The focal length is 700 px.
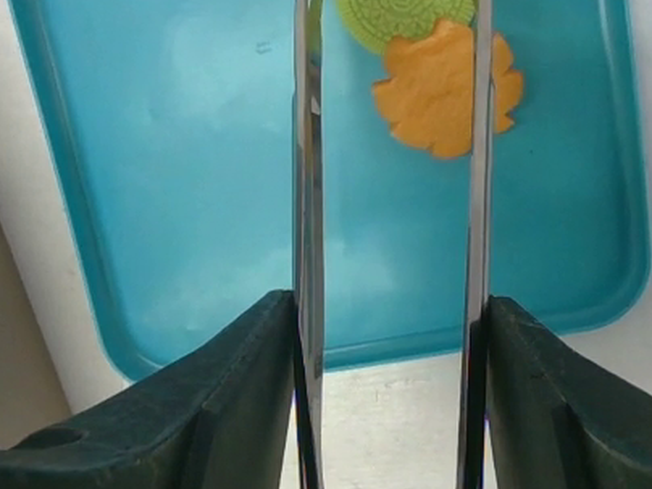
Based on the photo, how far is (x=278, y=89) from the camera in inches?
8.96

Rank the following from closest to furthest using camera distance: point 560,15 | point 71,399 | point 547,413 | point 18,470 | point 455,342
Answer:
point 18,470 → point 547,413 → point 560,15 → point 455,342 → point 71,399

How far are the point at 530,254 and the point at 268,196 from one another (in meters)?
0.09

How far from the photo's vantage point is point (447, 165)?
0.22 metres

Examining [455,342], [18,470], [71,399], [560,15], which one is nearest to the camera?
[18,470]

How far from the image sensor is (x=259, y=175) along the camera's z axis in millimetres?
235

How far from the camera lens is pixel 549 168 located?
0.22 meters

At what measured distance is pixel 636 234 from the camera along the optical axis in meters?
0.22

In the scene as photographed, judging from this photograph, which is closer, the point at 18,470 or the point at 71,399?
the point at 18,470

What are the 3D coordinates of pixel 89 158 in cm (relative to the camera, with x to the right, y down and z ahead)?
(-7.9, -2.9, 24.5)

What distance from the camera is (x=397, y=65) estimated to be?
20.0 cm

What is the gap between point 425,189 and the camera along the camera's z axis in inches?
8.94

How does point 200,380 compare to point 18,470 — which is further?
point 200,380

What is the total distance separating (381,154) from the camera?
0.23 meters

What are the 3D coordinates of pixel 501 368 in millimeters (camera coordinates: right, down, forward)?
(29, 20, 113)

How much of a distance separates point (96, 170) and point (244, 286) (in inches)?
2.50

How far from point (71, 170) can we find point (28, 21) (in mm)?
49

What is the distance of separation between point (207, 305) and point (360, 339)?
5.4cm

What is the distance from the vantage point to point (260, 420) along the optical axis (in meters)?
0.11

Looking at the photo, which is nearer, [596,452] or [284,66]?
[596,452]

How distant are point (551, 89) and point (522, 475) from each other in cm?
14.9

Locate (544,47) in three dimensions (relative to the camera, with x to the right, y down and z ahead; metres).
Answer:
(0.068, -0.062, 0.211)
